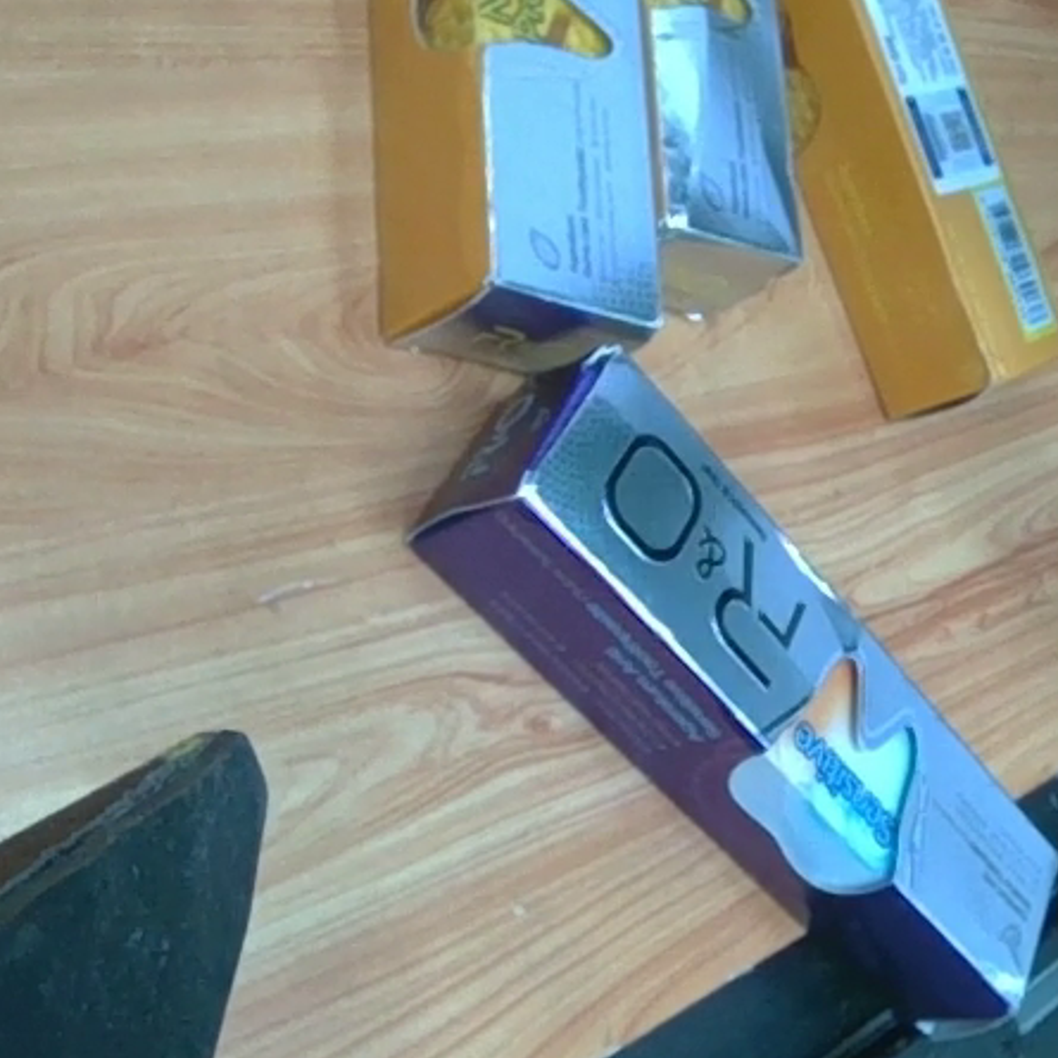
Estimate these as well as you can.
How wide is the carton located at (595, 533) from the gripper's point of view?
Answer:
60 mm.
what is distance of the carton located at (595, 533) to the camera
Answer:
314 mm.
